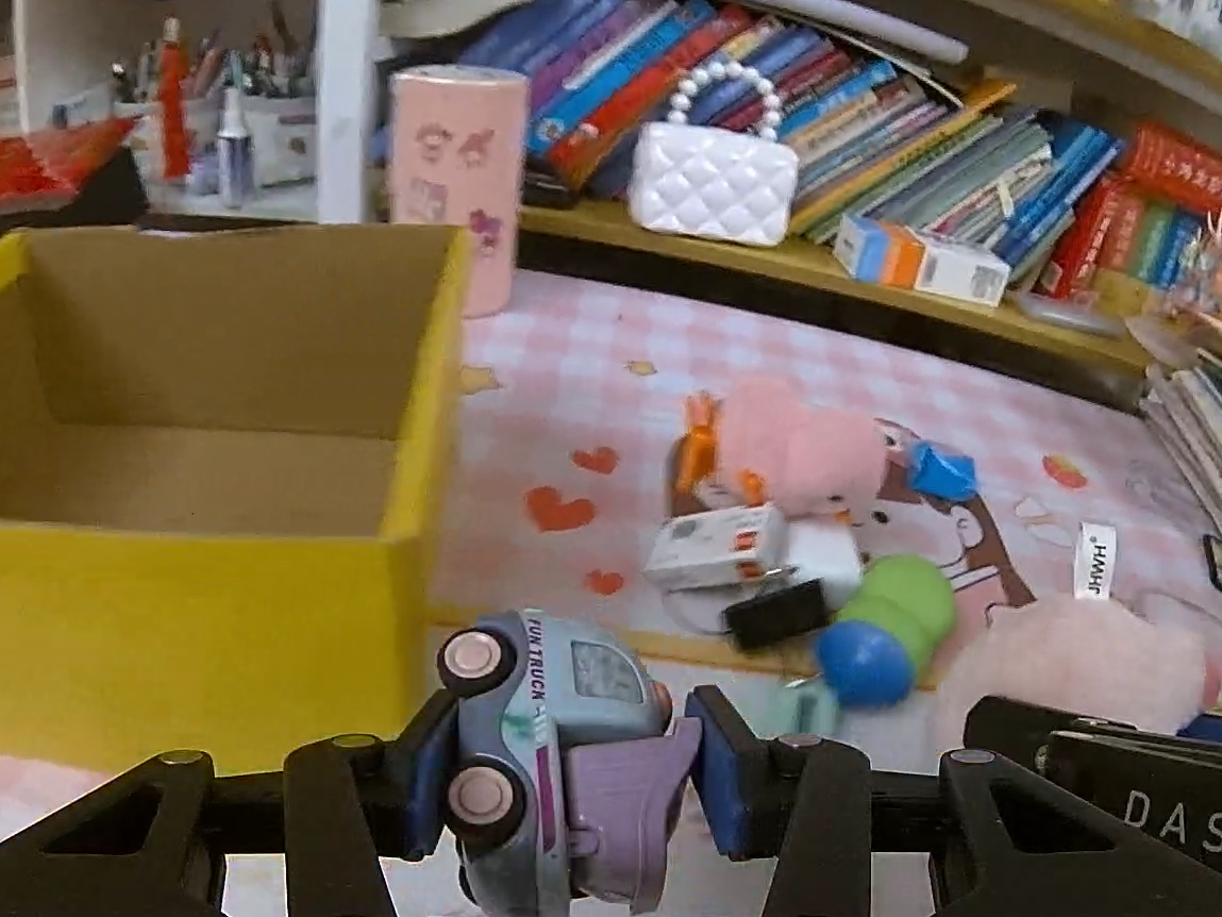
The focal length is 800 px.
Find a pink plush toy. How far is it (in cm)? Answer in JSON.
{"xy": [812, 459], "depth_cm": 31.7}
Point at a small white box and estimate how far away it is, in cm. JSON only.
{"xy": [717, 545], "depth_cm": 31.6}
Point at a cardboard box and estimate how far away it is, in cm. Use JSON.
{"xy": [120, 502], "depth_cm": 33.0}
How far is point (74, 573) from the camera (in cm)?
17.1
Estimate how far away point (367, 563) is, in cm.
17.0
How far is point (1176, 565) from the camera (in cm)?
40.9
